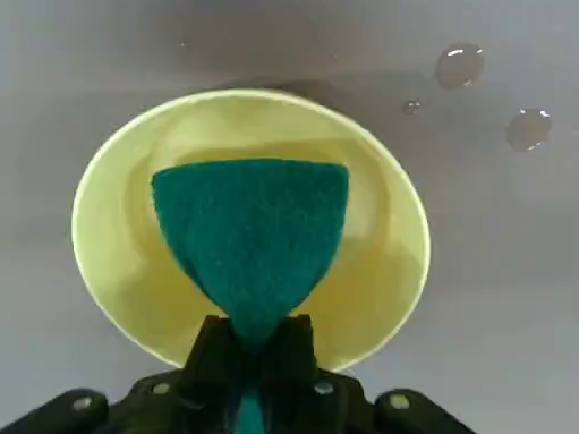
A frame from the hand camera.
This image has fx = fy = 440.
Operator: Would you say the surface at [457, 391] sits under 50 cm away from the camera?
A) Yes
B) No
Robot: A
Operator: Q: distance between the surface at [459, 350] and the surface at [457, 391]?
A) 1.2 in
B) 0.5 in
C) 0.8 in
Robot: A
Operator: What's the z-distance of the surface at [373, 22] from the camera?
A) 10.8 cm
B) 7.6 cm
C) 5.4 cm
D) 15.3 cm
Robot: D
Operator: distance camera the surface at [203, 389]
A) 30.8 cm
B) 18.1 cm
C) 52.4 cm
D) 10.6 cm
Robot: D
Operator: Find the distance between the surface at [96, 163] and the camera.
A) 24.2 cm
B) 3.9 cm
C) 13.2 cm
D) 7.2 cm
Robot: C
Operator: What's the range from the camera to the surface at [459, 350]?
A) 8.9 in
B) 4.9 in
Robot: A
